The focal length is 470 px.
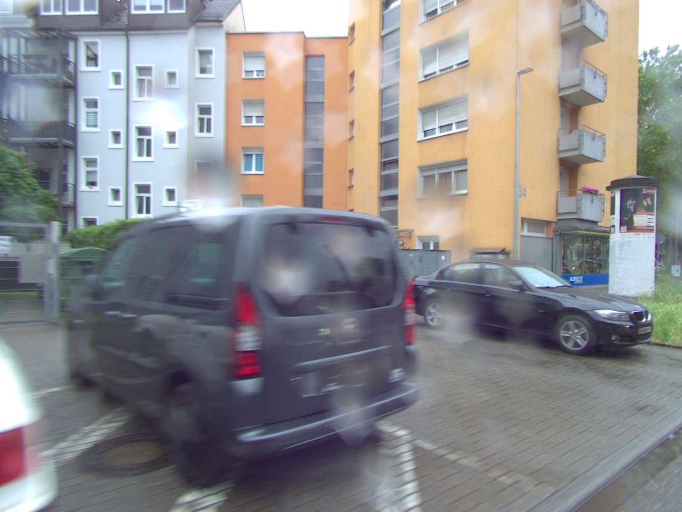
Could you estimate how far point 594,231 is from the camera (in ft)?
73.3

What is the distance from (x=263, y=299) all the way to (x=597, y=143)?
23.1 metres

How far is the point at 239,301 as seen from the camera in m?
2.74

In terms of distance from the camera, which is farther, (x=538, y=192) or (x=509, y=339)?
(x=538, y=192)

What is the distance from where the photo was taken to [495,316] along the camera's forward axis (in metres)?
8.44

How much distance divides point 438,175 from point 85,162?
2004 cm

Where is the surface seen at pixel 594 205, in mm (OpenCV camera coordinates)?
(11536, -2219, 21585)

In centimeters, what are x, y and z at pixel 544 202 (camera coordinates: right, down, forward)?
(885, -223, 2064)

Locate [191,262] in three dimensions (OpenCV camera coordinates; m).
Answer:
(-1.01, 0.05, 3.18)

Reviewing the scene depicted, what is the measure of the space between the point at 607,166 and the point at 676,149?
1215 centimetres

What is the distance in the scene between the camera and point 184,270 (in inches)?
127

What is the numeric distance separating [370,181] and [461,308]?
17.3 m

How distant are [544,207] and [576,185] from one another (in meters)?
3.82

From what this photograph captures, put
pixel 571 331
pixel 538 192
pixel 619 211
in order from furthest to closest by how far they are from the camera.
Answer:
pixel 538 192 → pixel 619 211 → pixel 571 331

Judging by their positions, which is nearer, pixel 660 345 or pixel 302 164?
pixel 660 345

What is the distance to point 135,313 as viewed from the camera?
146 inches

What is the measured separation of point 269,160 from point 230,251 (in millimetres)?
25978

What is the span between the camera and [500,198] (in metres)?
19.7

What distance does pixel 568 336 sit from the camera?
24.8ft

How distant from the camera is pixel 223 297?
2824 mm

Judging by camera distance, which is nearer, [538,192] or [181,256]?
[181,256]

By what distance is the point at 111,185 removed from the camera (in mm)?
26764

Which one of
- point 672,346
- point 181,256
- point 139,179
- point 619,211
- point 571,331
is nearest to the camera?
point 181,256
